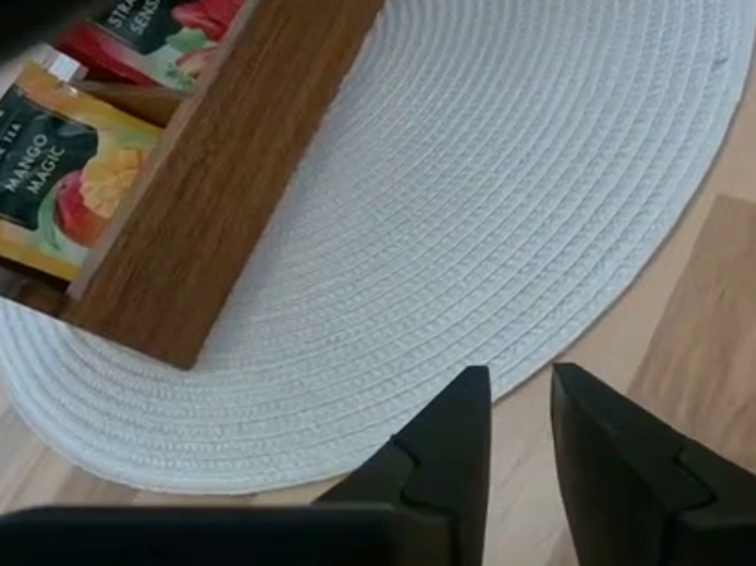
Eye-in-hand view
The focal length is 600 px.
Looking at the image, the brown wooden box at <144, 296> is positioned relative to the red strawberry tea sachet at <153, 37> in this vertical direction: down.
Increasing the gripper's distance from the red strawberry tea sachet at <153, 37> requires a lateral move to the right.
Looking at the brown wooden box at <144, 296>, you'd find the gripper off to the right in this shot.
